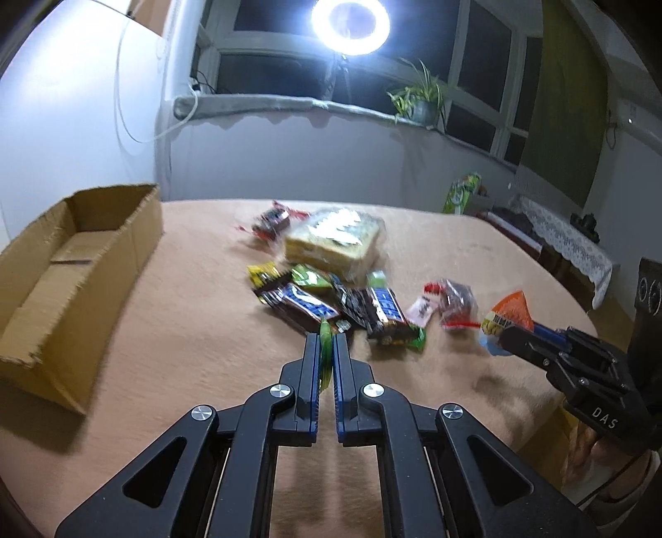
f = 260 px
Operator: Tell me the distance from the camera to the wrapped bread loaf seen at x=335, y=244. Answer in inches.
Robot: 10.2 in
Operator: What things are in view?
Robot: There is an open box, a pile of wrapped snacks, a table, a ring light, a potted plant, a window and two grippers.
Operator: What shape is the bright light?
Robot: A round ring
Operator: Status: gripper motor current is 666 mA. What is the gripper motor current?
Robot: The gripper motor current is 666 mA.
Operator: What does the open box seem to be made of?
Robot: It seems to be made of cardboard.
